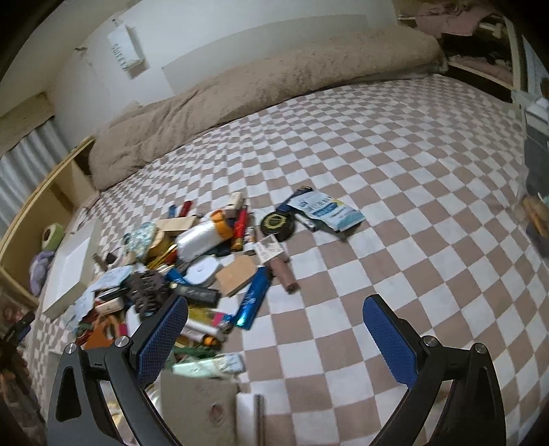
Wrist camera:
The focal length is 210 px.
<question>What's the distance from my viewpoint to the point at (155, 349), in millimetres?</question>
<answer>It's about 70 millimetres away.</answer>
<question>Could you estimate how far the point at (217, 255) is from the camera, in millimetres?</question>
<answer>Around 314 millimetres.</answer>
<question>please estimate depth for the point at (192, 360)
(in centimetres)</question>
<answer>19.5 centimetres.</answer>
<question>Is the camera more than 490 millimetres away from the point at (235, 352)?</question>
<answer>Nope.</answer>
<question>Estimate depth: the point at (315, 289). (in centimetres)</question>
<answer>About 23.4 centimetres.</answer>
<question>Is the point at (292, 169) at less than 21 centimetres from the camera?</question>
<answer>Nope.</answer>
